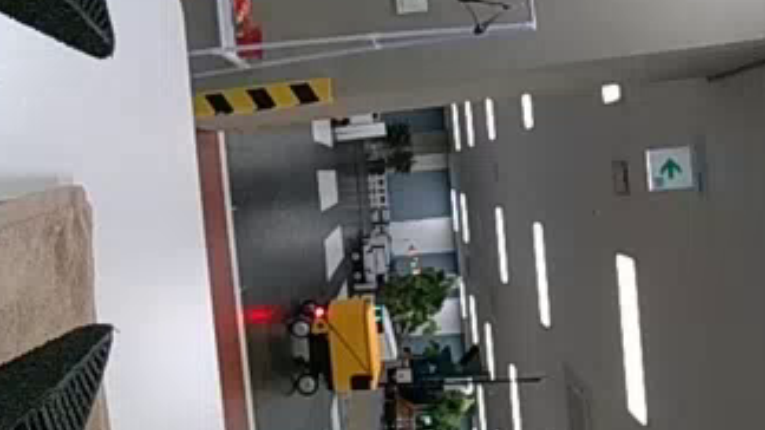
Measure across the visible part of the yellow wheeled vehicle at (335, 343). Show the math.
Actual size ≈ 72.8 cm
Edges: (331, 303), (340, 390)
Size in pixels = √((340 - 331)² + (390 - 303)²) = 87 px
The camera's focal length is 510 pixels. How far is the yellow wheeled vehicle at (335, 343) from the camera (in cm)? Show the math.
Depth = focal length × actual size / size in pixels = 510 × 72.8 / 87 = 426.8 cm
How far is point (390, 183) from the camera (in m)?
11.79
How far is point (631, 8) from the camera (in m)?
1.93
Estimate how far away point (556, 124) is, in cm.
520.6
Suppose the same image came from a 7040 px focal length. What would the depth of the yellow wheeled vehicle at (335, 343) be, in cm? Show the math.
Depth = focal length × actual size / size in pixels = 7040 × 72.8 / 87 = 5890.9 cm
